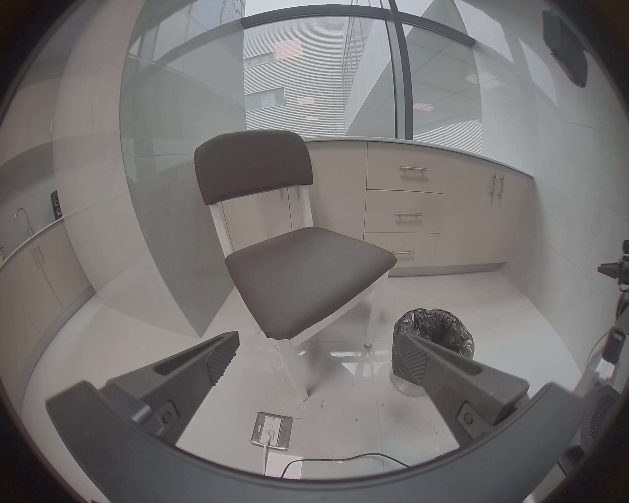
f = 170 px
Input: How much distance lies between the point at column 339, row 262 and the point at column 274, row 172, point to point? In centimetres, please. Reply in plain English.
Output: About 35.5 cm.
Input: Distance of the point at column 366, row 159 from the lens? In centimetres, please. Reply in plain English.
Output: 69.1 cm or so.
Input: Compare the depth of the point at column 339, row 262 and the point at column 287, row 152; which is closer to the camera? Reply in plain English.
Output: It looks like the point at column 339, row 262 is nearer.
Input: How far is it from the point at column 334, row 140 over to the point at column 467, row 242? In centimetres, please. Reply in plain English.
Output: Straight line: 98.3 cm.
